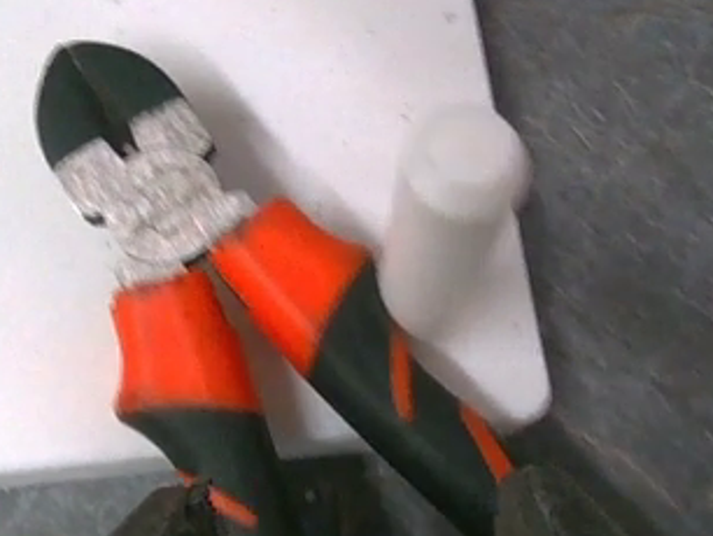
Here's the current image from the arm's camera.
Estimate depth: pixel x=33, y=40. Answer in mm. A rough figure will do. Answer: 165 mm.
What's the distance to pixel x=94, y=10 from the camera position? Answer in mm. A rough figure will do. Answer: 167 mm.
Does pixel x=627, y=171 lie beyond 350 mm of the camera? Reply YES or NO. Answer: NO.
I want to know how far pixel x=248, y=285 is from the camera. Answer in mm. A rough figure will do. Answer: 132 mm.
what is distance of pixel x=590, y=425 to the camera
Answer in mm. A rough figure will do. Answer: 162 mm.
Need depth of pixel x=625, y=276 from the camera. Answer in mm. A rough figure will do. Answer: 171 mm.
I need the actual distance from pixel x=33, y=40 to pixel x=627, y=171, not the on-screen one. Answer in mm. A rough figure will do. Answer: 117 mm.
